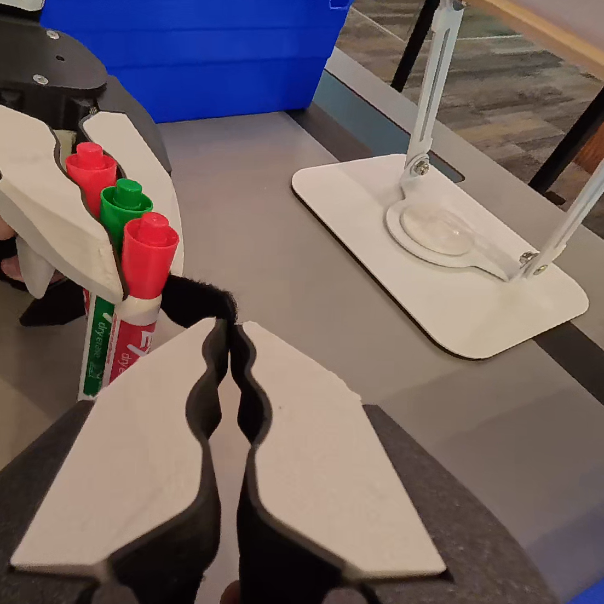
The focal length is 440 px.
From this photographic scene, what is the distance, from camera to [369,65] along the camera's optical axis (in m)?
2.870

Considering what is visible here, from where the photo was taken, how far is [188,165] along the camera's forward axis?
0.391m

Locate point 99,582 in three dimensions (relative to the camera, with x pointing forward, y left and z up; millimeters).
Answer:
(52, 28, -39)

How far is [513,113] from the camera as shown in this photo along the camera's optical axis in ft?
9.434

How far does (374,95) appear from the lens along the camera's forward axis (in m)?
0.594

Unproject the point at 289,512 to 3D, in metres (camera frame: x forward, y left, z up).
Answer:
(0.067, 0.002, -0.034)

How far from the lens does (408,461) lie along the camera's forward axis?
0.082 meters

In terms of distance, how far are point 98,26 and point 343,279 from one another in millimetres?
256

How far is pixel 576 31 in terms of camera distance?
26.1 cm

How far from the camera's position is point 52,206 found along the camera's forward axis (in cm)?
14.4

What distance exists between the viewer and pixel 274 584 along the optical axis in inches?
2.63
